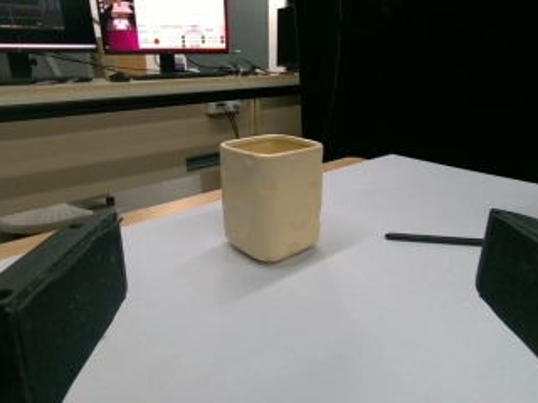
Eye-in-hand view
In a selfie-style mirrored version of this photo, is the monitor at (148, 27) on the right side?
(1) no
(2) yes
Answer:
(2) yes
Looking at this photo, which side of the monitor holds the cup, right or left?
(1) left
(2) right
Answer:
(2) right
If depth keying removed only the more distant of the cup and the monitor, would the monitor stay in the picture?
(1) no
(2) yes
Answer:
(1) no
Which of the monitor or the cup would a wiper moving downward from the image's top border reach sooner?
(1) the monitor
(2) the cup
Answer:
(1) the monitor
If the only one of the monitor and the cup left unmoved is the one nearest the lens, is the cup left unmoved?
(1) no
(2) yes
Answer:
(2) yes
